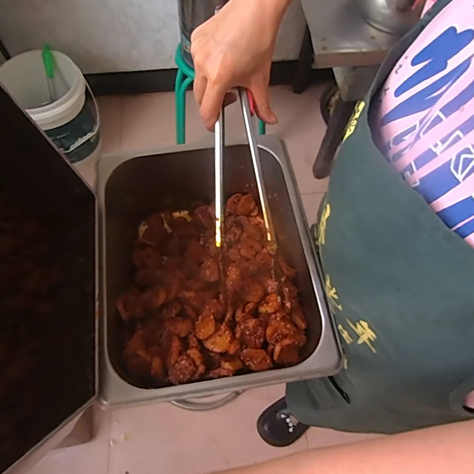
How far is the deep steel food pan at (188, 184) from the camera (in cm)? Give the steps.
Edge pixels: (231, 104), (231, 392)
Physical span ≈ 39.9 cm
Span in the image = 392 - 104 = 288 px
Focal length ≈ 360 px
Distance from the camera = focal length × physical span / span in the image = 360 × 39.9 / 288 = 49.9 cm
